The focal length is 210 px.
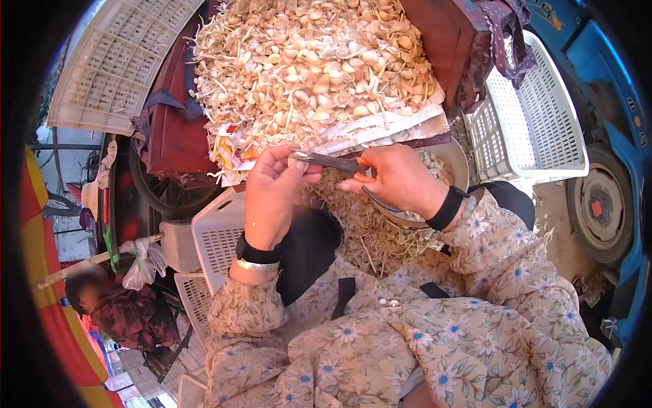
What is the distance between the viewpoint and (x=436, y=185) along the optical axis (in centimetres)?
24.9

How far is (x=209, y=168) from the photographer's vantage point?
416mm

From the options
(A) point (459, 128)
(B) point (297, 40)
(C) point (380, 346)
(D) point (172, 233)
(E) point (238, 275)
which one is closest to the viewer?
(C) point (380, 346)

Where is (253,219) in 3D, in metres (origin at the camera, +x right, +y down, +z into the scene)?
(-0.098, 0.013, 0.228)

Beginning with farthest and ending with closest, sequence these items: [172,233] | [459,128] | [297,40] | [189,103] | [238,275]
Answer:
[459,128] > [172,233] > [189,103] > [297,40] > [238,275]

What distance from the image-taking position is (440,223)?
23.9cm

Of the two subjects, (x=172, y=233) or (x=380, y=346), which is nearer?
(x=380, y=346)

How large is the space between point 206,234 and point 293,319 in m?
0.594

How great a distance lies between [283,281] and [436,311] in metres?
0.244

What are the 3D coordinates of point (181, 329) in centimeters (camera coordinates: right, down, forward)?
(-113.9, 88.2, 99.7)

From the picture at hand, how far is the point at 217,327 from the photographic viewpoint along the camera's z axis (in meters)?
0.219

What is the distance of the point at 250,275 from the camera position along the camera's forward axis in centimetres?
23.3

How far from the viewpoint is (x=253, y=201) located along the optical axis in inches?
8.92

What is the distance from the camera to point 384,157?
0.246 metres

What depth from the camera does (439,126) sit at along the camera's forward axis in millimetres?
290

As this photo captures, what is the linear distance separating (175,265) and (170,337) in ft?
1.740

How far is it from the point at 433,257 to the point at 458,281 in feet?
0.246

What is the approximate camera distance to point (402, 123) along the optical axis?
0.321 meters

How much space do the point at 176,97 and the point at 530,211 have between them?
28.56 inches

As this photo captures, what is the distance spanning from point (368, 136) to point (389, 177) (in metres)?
0.129

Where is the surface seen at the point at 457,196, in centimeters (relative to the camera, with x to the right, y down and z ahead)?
(15.1, -1.5, 23.3)

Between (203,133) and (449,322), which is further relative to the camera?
(203,133)

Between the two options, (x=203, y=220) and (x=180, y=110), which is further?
(x=203, y=220)
